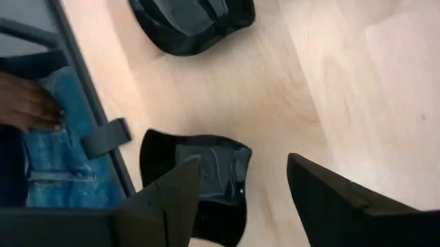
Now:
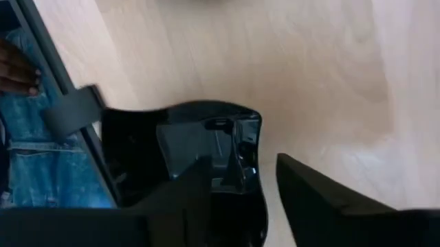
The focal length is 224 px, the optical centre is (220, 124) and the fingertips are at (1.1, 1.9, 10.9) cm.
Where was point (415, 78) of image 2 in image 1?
[334, 111]
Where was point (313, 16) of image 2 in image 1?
[267, 71]
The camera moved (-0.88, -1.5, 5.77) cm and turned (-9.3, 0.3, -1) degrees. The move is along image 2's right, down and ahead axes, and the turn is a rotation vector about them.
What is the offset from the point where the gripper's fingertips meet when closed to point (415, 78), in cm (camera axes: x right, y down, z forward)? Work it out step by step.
Same point in image 1: (334, 111)
Lens distortion: small
Without the rotation = (334, 111) rotated by (9.3, -0.3, 1) degrees = (336, 76)
Parallax in x = 336 − 415 = -79 px
Pixels from centre = 336 − 220 = 116 px
Depth = (focal length × move right − pixels from centre × move ahead) ÷ parallax = (224 × (-0.88) − 116 × 5.77) ÷ (-79) = (-197.12 − 669.32) ÷ (-79) = -866.44 ÷ (-79) = 11.0 cm
Right of the camera = (x − centre x) × depth ÷ focal length = (415 − 220) × 11.0 ÷ 224 = 9.6 cm
Down from the camera = (y − centre y) × depth ÷ focal length = (78 − 124) × 11.0 ÷ 224 = -2.3 cm
From the fingertips = (right, down, depth) − fingertips = (9.6, -2.3, 11.0) − (1.1, 1.9, 10.9) = (8.5, -4.2, 0.1) cm
Would the fingertips close on that exact spot? no
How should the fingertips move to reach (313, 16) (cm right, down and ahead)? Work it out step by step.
Same point in image 1: (267, 71)
Lens distortion: small
Without the rotation = (267, 71) rotated by (9.3, -0.3, 1) degrees = (270, 32)
Parallax in x = 270 − 313 = -43 px
Pixels from centre = 270 − 220 = 50 px
Depth = (focal length × move right − pixels from centre × move ahead) ÷ parallax = (224 × (-0.88) − 50 × 5.77) ÷ (-43) = (-197.12 − 288.5) ÷ (-43) = -485.62 ÷ (-43) = 11.3 cm
Right of the camera ≈ 4.7 cm
Down from the camera ≈ -5.6 cm
From the fingertips = (right, down, depth) − fingertips = (4.7, -5.6, 11.3) − (1.1, 1.9, 10.9) = (3.6, -7.5, 0.4) cm
Would the fingertips close on that exact spot? no
